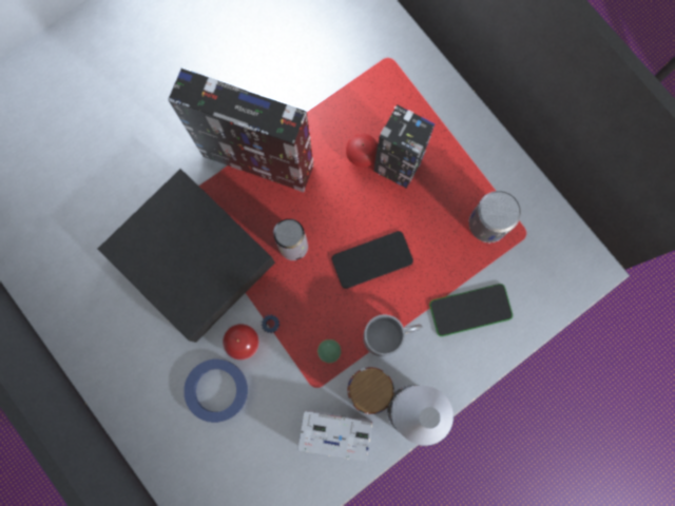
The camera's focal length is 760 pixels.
Prompt: Tell me the distance from the viewpoint to the can seen at x=495, y=216.
Response: Approximately 4.3 feet.

Prompt: From the camera, how far is the spot at pixel x=206, y=287?
Response: The spot at pixel x=206, y=287 sits about 4.4 feet away.

Prompt: For my depth test, please say which of the spot at pixel x=269, y=60 and the box seen at x=334, y=435 is the farther object.
Response: I'd go with the spot at pixel x=269, y=60.

Prompt: Next, the distance between the phone seen at x=470, y=310 and the can seen at x=495, y=216.
Response: It comes to 0.6 feet.

Prompt: How much distance lies between the spot at pixel x=403, y=235 and the box seen at x=334, y=435, point to point?
Response: Roughly 1.3 feet in a straight line.

Prompt: please estimate depth for the phone seen at x=470, y=310
Response: The depth is 4.6 feet.

